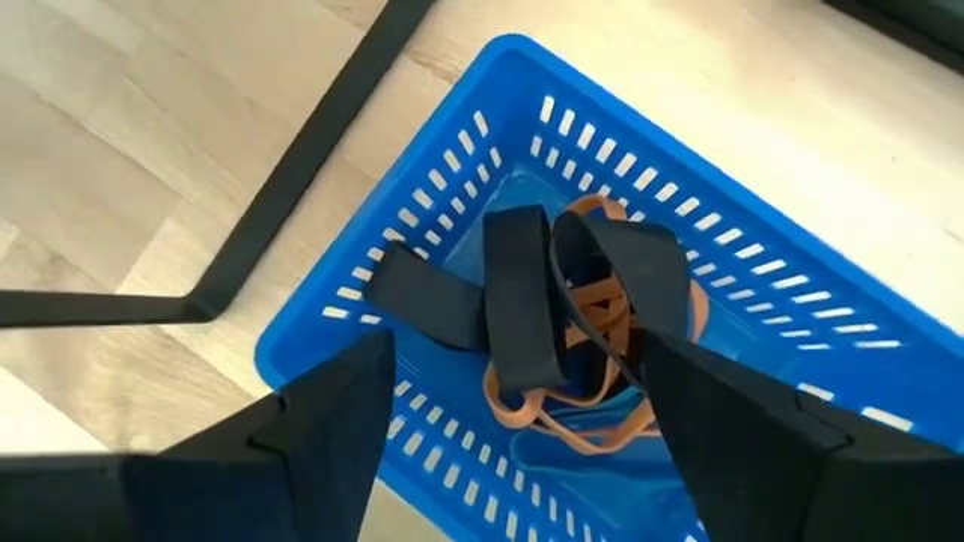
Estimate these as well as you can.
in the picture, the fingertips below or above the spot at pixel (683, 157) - Below.
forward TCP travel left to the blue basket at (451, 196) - 2.4 inches.
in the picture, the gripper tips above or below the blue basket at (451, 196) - Below.
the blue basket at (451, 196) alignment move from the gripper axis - 0.8 inches left, 0.9 inches up.
